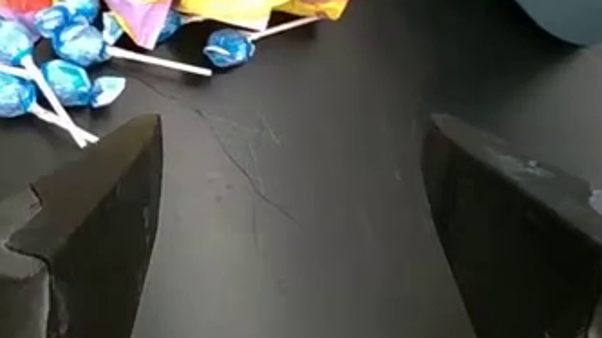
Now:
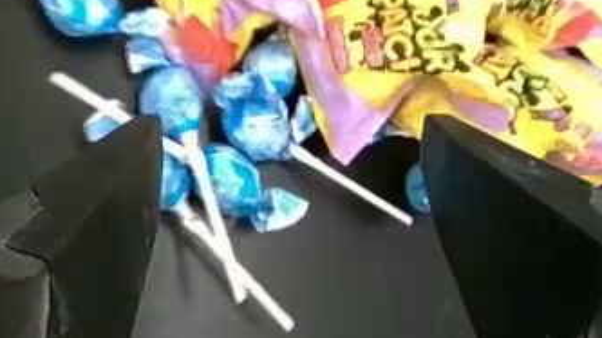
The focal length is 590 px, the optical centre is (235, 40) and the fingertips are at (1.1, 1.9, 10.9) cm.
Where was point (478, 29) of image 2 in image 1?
out of view
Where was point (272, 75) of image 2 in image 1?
[77, 5]
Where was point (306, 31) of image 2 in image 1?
out of view
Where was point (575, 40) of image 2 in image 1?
out of view
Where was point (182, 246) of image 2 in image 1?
[42, 133]
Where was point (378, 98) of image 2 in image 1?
out of view
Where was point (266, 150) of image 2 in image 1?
[87, 55]
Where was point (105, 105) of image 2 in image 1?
out of view
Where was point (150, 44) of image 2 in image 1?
out of view
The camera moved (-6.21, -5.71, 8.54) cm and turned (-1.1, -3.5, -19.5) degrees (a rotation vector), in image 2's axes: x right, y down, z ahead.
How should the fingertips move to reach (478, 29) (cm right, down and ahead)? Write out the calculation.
Same point in image 1: out of view, so can't triangulate
Estimated depth ~ 19.9 cm
Right of the camera = (x - centre x) * depth / focal length = (478 - 235) * 19.9 / 590 = 8.2 cm
Down from the camera = (y - centre y) * depth / focal length = (29 - 40) * 19.9 / 590 = -0.4 cm
From the fingertips = (right, down, depth) - fingertips = (8.2, -0.4, 19.9) - (1.1, 1.9, 10.9) = (7.1, -2.3, 9.0) cm
Between the fingers? no
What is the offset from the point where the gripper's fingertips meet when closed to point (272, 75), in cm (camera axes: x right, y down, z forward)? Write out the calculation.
Same point in image 1: (77, 5)
Lens distortion: small
Corrected for the turn = (77, 5) rotated by (1.1, 3.5, 19.5) degrees = (136, -50)
Parallax in x = 136 - 272 = -136 px
Pixels from centre = 136 - 235 = -99 px
Depth = (focal length * move right - pixels from centre * move ahead) / parallax = (590 * (-6.21) - (-99) * 8.54) / (-136) = (-3663.9 - (-845.46)) / (-136) = -2818.44 / (-136) = 20.7 cm
Right of the camera = (x - centre x) * depth / focal length = (272 - 235) * 20.7 / 590 = 1.3 cm
Down from the camera = (y - centre y) * depth / focal length = (75 - 40) * 20.7 / 590 = 1.2 cm
From the fingertips = (right, down, depth) - fingertips = (1.3, 1.2, 20.7) - (1.1, 1.9, 10.9) = (0.2, -0.7, 9.8) cm
Between the fingers? no
